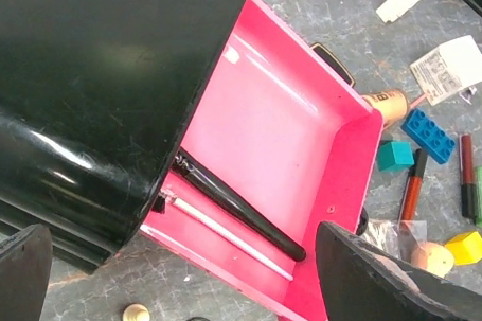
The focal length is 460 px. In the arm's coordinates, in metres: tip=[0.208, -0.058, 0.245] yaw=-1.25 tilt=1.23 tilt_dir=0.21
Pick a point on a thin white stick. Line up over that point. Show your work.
Thin white stick: at (229, 237)
Going straight down, the gripper lands at: (94, 294)
Gap right in the picture ≈ 0.066 m
Gap up in the picture ≈ 0.025 m
Picture right, in the arm's axes = (cos(yaw), sin(yaw)) = (cos(-1.25), sin(-1.25)) = (0.315, -0.949)
Picture up, in the arm's axes = (-sin(yaw), cos(yaw)) = (0.949, 0.315)
Move = gap right × picture right + gap up × picture up = 0.066 × (0.315, -0.949) + 0.025 × (0.949, 0.315) = (0.045, -0.055) m
Target = tip + move = (0.208, -0.058) + (0.045, -0.055) = (0.253, -0.113) m
Distance to move = √(0.045² + (-0.055)²) = 0.071 m
Lined up already (within 0.02 m)? 0.071 ≥ 0.02, so no
